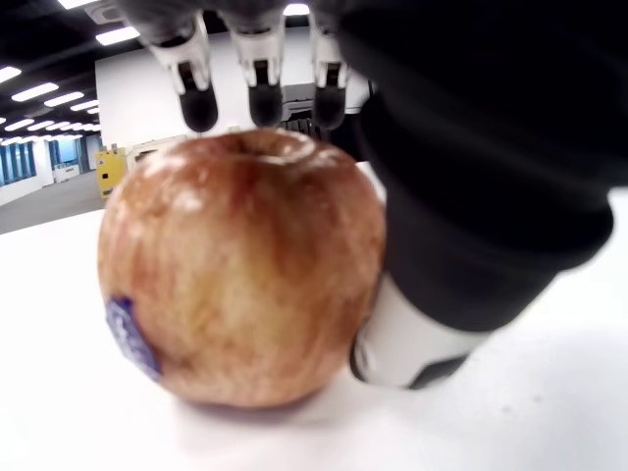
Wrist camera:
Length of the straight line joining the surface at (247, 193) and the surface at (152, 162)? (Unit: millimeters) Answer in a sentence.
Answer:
The distance separating the surface at (247, 193) and the surface at (152, 162) is roughly 27mm.
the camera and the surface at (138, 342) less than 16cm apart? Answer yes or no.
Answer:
Yes
